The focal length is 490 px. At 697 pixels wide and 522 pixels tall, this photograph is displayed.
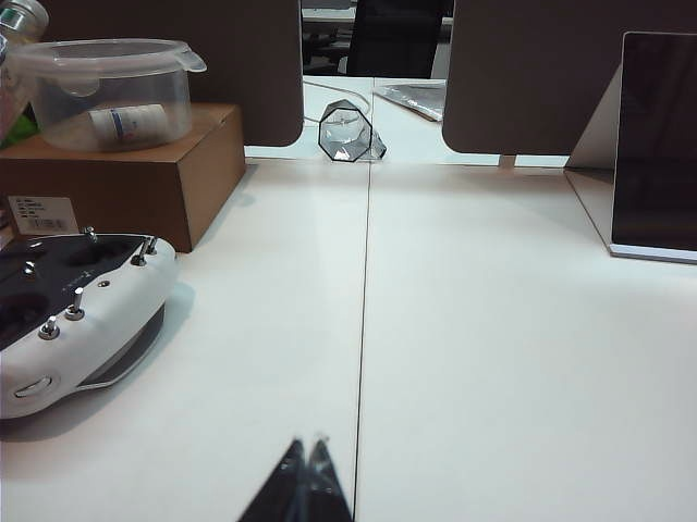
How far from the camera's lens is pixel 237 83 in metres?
0.658

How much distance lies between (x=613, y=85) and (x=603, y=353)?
0.343 meters

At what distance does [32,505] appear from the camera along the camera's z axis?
0.248m

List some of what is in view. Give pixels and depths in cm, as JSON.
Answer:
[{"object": "cardboard box", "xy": [131, 174], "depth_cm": 44.0}, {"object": "white controller", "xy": [71, 315], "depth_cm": 29.0}]

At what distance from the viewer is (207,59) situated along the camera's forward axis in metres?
0.637

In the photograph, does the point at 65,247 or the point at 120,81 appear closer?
the point at 65,247

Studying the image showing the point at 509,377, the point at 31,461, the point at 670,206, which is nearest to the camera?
the point at 31,461

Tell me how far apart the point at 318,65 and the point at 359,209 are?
2.137 m

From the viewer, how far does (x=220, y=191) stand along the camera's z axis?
562 mm

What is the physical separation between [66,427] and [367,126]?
54.5cm

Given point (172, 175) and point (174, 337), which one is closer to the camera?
point (174, 337)

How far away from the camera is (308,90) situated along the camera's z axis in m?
1.125

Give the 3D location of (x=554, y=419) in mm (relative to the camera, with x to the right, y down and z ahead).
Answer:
(122, 97, 307)

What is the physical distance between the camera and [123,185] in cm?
44.5

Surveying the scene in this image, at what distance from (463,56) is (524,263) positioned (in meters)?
0.317

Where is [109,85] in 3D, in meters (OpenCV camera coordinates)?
(-0.218, -0.156, 0.436)

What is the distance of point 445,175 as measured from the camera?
0.685 m

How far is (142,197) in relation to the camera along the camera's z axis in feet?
1.478
